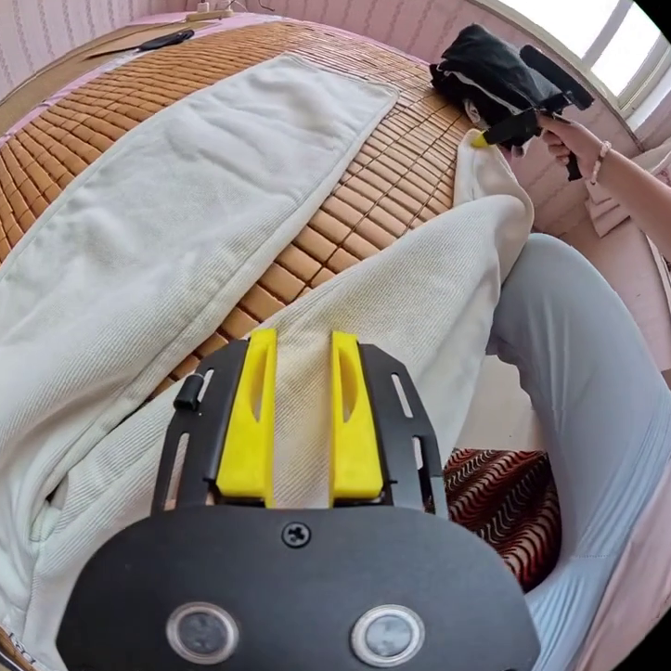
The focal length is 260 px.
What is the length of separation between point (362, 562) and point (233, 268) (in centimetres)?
18.4

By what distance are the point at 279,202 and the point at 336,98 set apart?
27.3cm

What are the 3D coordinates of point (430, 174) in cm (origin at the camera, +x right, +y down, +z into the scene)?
(13.3, -21.4, 30.2)

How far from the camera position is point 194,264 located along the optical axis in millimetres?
165

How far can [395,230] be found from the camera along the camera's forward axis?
9.81 inches

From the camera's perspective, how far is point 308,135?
25.9 cm

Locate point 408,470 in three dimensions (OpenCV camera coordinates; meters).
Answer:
(0.022, 0.038, 0.068)

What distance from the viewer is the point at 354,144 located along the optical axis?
0.898 feet

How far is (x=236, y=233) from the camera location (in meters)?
0.19

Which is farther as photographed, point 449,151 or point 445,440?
point 449,151

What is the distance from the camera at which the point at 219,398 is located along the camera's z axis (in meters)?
0.08

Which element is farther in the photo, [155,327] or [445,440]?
[445,440]

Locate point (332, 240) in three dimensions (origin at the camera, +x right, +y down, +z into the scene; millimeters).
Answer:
(-1, -85, 227)

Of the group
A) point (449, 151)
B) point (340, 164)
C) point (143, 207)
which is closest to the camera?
point (143, 207)

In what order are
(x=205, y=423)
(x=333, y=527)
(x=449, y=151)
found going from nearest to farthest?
(x=333, y=527) → (x=205, y=423) → (x=449, y=151)

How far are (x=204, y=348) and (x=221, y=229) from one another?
0.323 feet

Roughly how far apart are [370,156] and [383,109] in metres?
0.17

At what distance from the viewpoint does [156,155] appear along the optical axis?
0.682 feet

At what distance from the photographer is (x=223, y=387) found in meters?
0.09

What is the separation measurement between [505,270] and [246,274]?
0.33 meters

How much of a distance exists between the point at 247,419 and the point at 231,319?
12.7cm

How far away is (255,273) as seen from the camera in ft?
0.62

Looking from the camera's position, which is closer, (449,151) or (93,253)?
(93,253)
